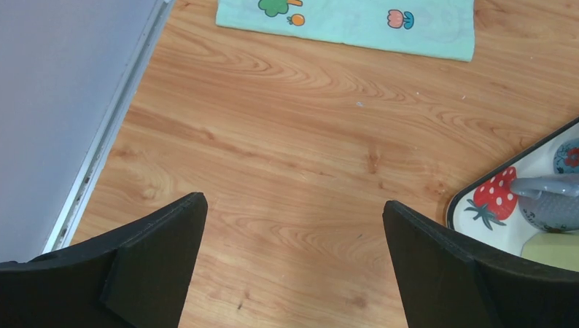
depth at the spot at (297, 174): 0.395 meters.
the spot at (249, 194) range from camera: 0.388 meters.
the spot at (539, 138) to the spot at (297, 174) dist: 0.332 meters.
